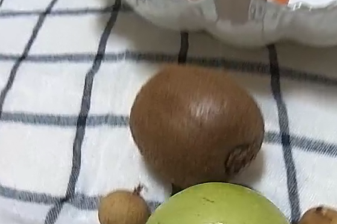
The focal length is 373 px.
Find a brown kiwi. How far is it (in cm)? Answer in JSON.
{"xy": [195, 124], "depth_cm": 15.1}
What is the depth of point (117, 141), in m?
0.201
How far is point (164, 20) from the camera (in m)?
0.208
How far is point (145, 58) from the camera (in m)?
0.237
